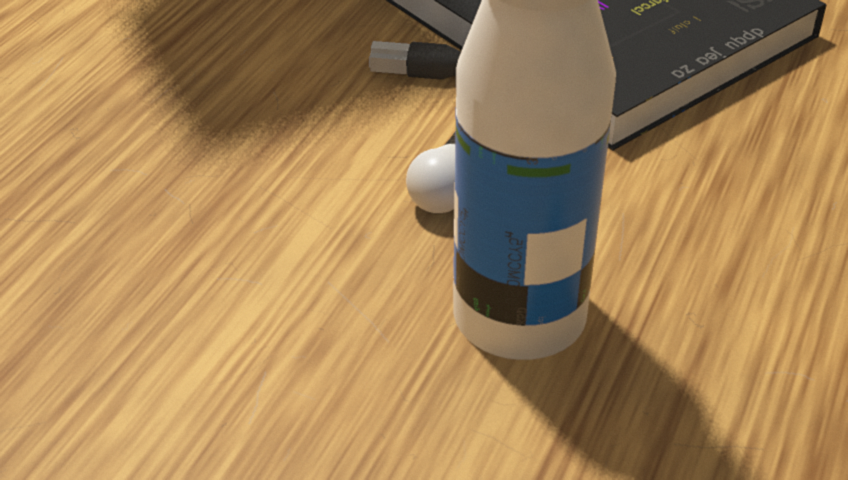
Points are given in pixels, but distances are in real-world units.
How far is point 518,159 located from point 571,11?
42 millimetres

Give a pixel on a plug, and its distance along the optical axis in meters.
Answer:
(415, 59), 0.468 meters

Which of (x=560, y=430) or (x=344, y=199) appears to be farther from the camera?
(x=344, y=199)

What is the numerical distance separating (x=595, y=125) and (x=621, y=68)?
0.15m

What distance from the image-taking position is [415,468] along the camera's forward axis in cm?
33.5

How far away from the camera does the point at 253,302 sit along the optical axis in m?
0.38

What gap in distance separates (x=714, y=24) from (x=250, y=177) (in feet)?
0.63

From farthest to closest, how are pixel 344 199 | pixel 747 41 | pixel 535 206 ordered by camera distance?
pixel 747 41
pixel 344 199
pixel 535 206

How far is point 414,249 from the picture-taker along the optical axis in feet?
1.32

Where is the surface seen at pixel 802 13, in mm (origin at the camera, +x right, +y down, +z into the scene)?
(152, -91, 480)

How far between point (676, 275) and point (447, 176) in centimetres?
8.2

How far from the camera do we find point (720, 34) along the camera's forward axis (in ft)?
1.54

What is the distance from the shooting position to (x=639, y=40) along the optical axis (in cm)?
46.6

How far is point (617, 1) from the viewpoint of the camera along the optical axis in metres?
0.49

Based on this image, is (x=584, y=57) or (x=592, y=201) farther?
(x=592, y=201)

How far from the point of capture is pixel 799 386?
0.36 metres

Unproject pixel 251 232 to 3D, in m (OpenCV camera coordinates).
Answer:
(-0.059, -0.003, 0.409)

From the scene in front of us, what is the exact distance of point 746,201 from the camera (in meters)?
0.42
